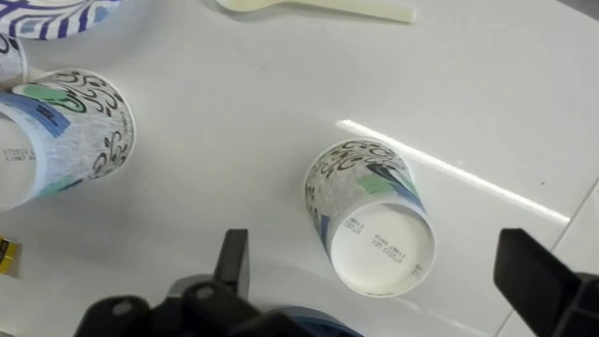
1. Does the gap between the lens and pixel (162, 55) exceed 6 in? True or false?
true
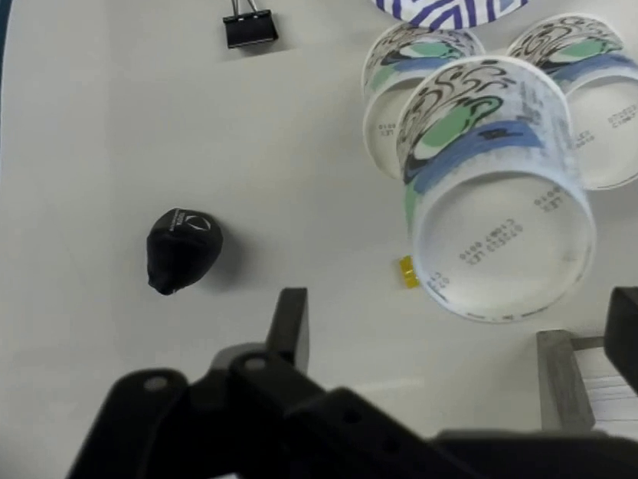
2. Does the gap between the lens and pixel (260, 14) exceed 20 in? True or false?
false
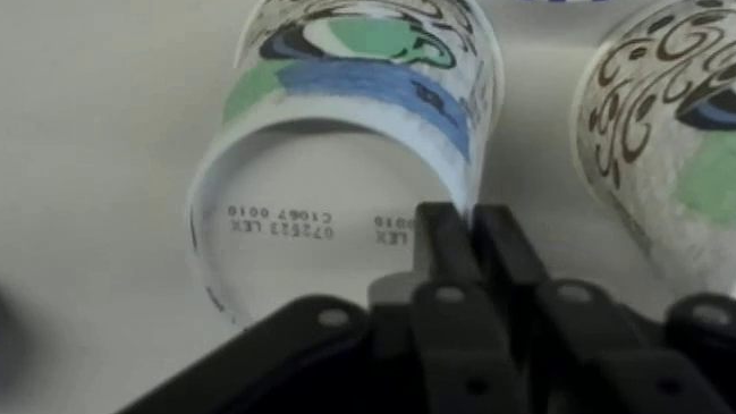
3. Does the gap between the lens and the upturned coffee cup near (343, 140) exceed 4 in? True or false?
true
